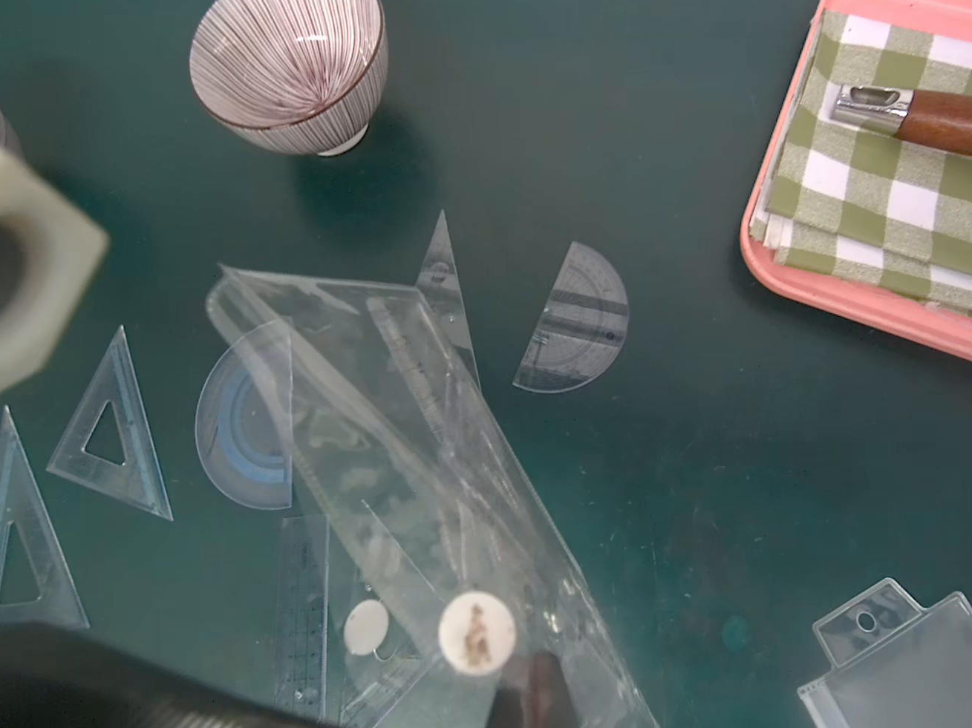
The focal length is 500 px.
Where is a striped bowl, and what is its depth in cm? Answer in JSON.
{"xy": [287, 46], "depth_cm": 31.6}
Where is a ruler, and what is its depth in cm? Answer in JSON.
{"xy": [302, 565], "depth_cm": 26.4}
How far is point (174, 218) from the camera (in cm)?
33.0
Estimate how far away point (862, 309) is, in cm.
26.6
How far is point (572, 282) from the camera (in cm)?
29.4
